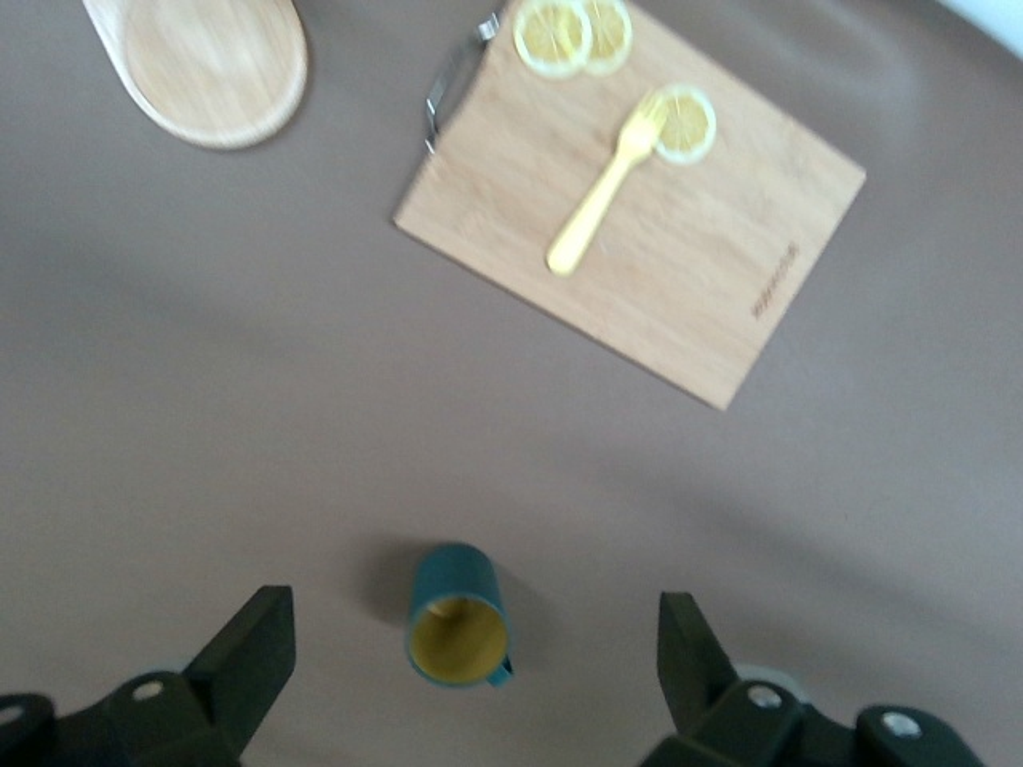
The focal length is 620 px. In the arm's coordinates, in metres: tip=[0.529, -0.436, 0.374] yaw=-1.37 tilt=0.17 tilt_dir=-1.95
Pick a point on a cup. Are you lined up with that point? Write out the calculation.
Cup: pixel (459, 631)
Where the gripper would land: (443, 386)
Gap right in the image ≈ 0.005 m
Gap up in the image ≈ -0.209 m
Image right, in the arm's axes = (cos(yaw), sin(yaw)) = (cos(-1.37), sin(-1.37)) = (0.199, -0.980)
Image up, in the arm's axes = (-sin(yaw), cos(yaw)) = (0.980, 0.199)
Move = gap right × image right + gap up × image up = 0.005 × (0.199, -0.980) + (-0.209) × (0.980, 0.199) = (-0.204, -0.046) m
Target = tip + move = (0.529, -0.436) + (-0.204, -0.046) = (0.325, -0.482) m
Length of the move = √((-0.204)² + (-0.046)²) = 0.209 m
Lined up (within 0.02 m)? 0.209 ≥ 0.02, so no
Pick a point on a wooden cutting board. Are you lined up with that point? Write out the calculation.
Wooden cutting board: pixel (705, 248)
Where the gripper would land: (443, 386)
Gap right in the image ≈ 0.225 m
Gap up in the image ≈ 0.112 m
Image right, in the arm's axes = (cos(yaw), sin(yaw)) = (cos(-1.37), sin(-1.37)) = (0.199, -0.980)
Image up, in the arm's axes = (-sin(yaw), cos(yaw)) = (0.980, 0.199)
Move = gap right × image right + gap up × image up = 0.225 × (0.199, -0.980) + 0.112 × (0.980, 0.199) = (0.155, -0.198) m
Target = tip + move = (0.529, -0.436) + (0.155, -0.198) = (0.684, -0.634) m
Length of the move = √(0.155² + (-0.198)²) = 0.251 m
Lined up (within 0.02 m)? 0.251 ≥ 0.02, so no
